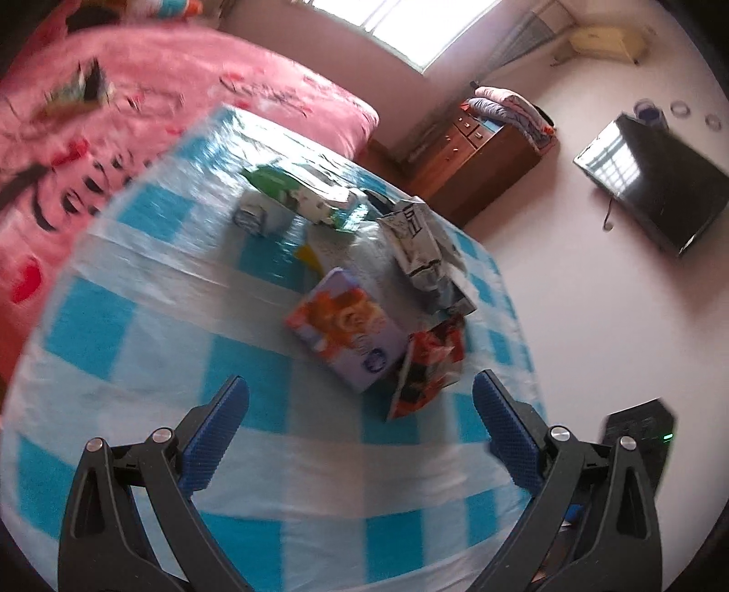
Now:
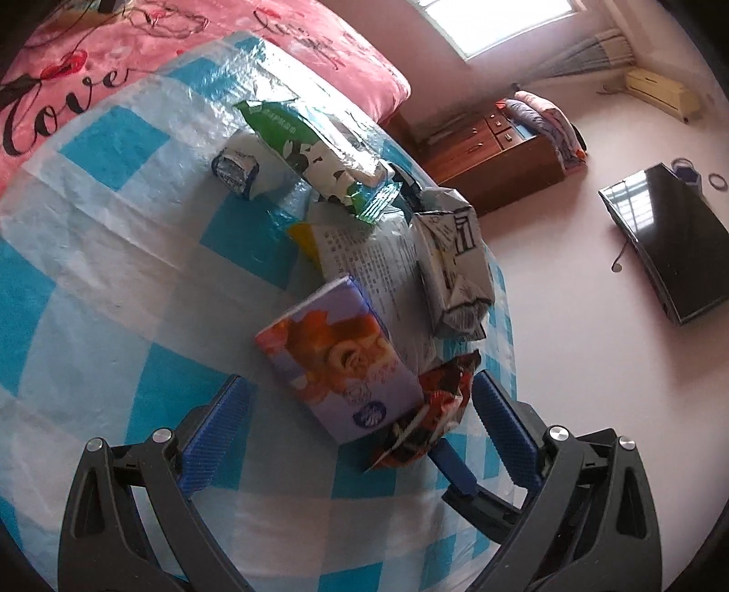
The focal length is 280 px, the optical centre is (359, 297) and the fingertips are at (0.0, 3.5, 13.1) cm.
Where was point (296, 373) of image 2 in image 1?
[317, 338]
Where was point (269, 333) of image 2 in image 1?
[294, 315]
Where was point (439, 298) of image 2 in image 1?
[404, 269]
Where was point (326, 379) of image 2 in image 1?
[338, 338]
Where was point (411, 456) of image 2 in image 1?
[418, 396]
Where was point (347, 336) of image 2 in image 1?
[346, 304]
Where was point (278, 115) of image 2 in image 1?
[270, 174]
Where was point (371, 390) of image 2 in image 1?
[371, 340]
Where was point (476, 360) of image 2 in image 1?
[461, 320]
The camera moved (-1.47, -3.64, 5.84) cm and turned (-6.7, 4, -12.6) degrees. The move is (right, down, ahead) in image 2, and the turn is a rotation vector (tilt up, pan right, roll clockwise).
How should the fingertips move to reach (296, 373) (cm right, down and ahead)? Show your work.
Match in image 1: (317, 338)
Lens distortion: small
With the camera's turn undone = (317, 338) rotated by (6.7, -4, 12.6) degrees = (293, 293)
Shift in y = 293 − 373 = -80 px
Pixels from centre = 293 − 297 = -4 px
Depth = (focal length × move down − pixels from centre × move ahead) / shift = (280 × (-3.64) − (-4) × 5.84) / (-80) = (-1019.2 − (-23.36)) / (-80) = -995.84 / (-80) = 12.4 cm
Right of the camera = (x − centre x) × depth / focal length = (296 − 359) × 12.4 / 280 = -2.8 cm
Down from the camera = (y − centre y) × depth / focal length = (373 − 297) × 12.4 / 280 = 3.4 cm
From the fingertips = (right, down, depth) − fingertips = (-2.8, 3.4, 12.4) − (0.0, 3.5, 13.1) = (-2.8, -0.1, -0.7) cm
Would closing now pinch that exact spot? maybe
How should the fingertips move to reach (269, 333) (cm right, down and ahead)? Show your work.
Match in image 1: (294, 315)
Lens distortion: small
With the camera's turn undone = (294, 315) rotated by (6.7, -4, 12.6) degrees = (274, 265)
Shift in y = 265 − 333 = -68 px
Pixels from centre = 265 − 297 = -32 px
Depth = (focal length × move down − pixels from centre × move ahead) / shift = (280 × (-3.64) − (-32) × 5.84) / (-68) = (-1019.2 − (-186.88)) / (-68) = -832.32 / (-68) = 12.2 cm
Right of the camera ≈ -4.1 cm
Down from the camera ≈ 1.7 cm
From the fingertips = (right, down, depth) − fingertips = (-4.1, 1.7, 12.2) − (0.0, 3.5, 13.1) = (-4.1, -1.8, -0.9) cm
Would closing now pinch that exact spot? no
